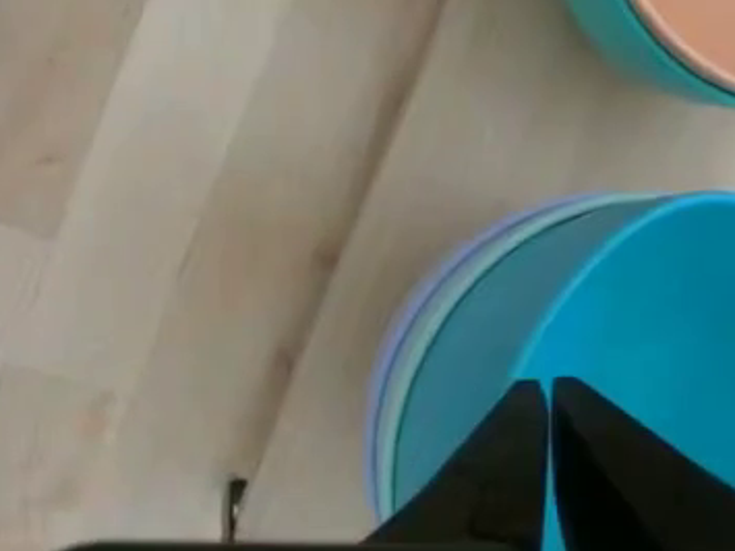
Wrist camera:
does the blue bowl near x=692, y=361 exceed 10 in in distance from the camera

Nope

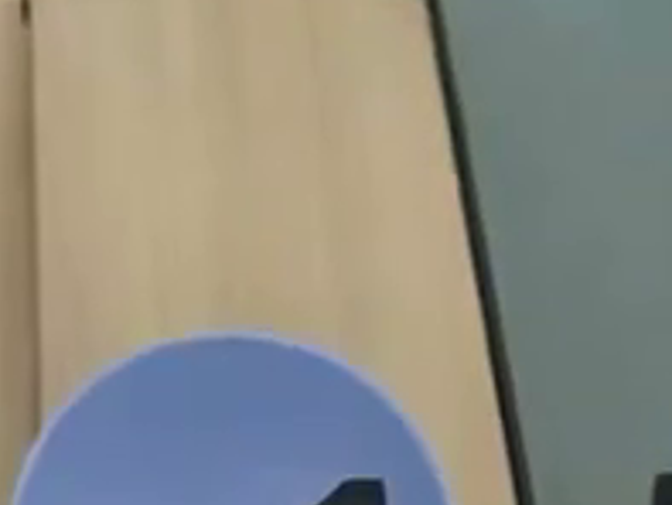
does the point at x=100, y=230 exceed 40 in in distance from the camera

Nope

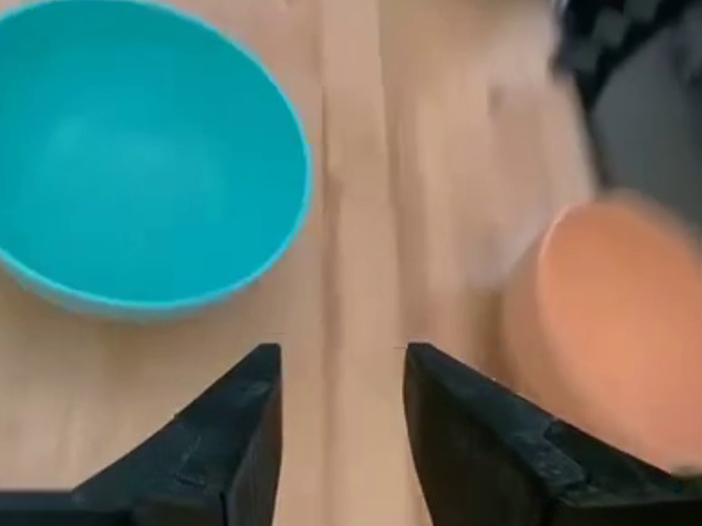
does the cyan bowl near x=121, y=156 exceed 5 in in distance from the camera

Yep

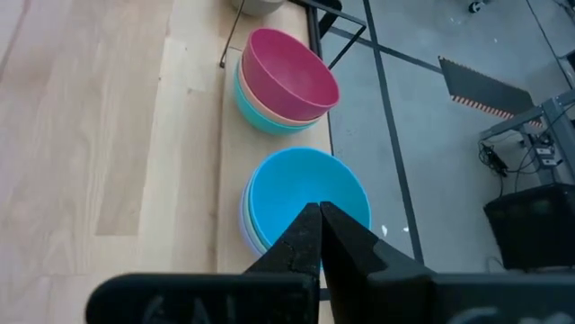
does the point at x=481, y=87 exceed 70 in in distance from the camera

Yep

